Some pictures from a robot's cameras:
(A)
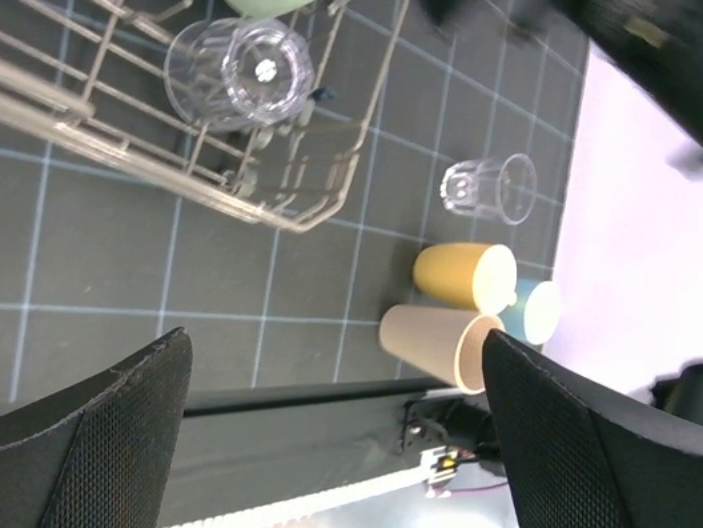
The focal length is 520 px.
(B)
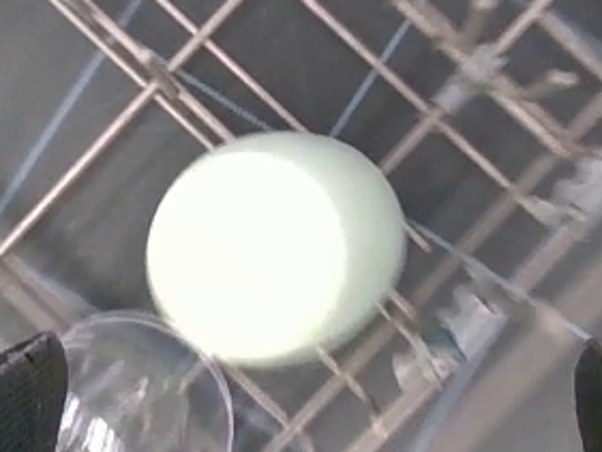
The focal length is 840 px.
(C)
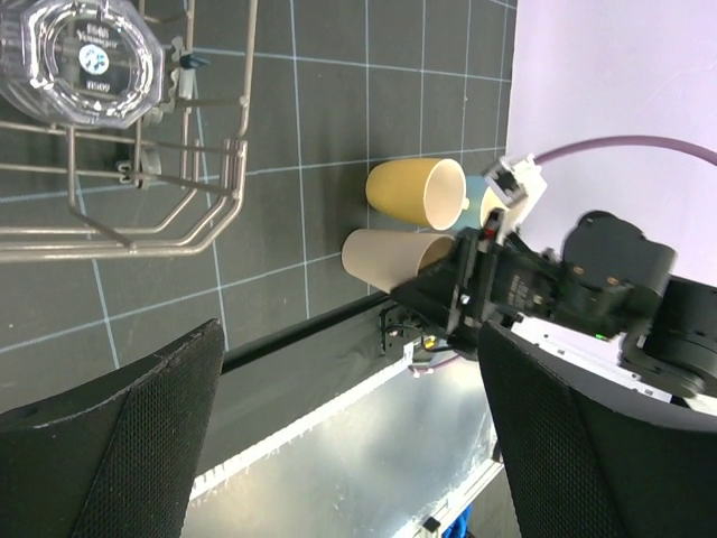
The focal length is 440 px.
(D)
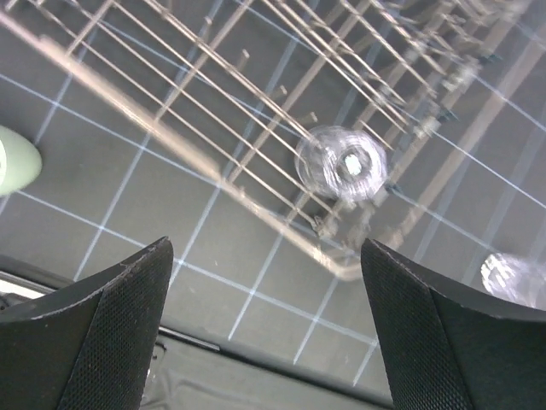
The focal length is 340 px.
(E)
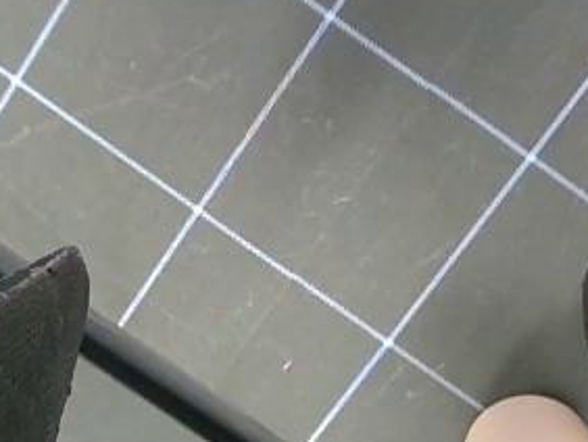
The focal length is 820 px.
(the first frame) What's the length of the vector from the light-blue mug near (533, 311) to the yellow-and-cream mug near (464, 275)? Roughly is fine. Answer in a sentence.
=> The distance separating the light-blue mug near (533, 311) and the yellow-and-cream mug near (464, 275) is roughly 0.14 metres.
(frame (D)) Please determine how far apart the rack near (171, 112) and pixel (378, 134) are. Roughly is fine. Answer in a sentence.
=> Measured point to point, the rack near (171, 112) and pixel (378, 134) are 0.28 metres apart.
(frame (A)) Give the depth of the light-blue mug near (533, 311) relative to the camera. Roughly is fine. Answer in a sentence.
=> From the lens, the light-blue mug near (533, 311) is about 0.67 metres away.
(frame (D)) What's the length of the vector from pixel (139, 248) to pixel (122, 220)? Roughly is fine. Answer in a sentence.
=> The real-world distance between pixel (139, 248) and pixel (122, 220) is approximately 0.04 metres.
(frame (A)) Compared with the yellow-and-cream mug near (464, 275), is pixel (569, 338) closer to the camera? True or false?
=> False.
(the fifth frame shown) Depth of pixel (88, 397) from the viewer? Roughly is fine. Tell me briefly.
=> The scene depth at pixel (88, 397) is 0.41 metres.
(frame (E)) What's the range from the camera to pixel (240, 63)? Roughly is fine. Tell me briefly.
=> Pixel (240, 63) appears at a camera distance of 0.37 metres.
